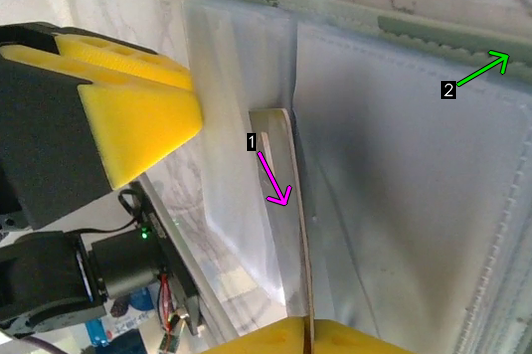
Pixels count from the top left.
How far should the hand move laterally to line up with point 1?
0.007 meters left.
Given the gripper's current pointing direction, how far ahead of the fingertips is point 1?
Roughly 0.027 meters.
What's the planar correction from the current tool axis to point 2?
0.030 meters right, then 0.065 meters up.
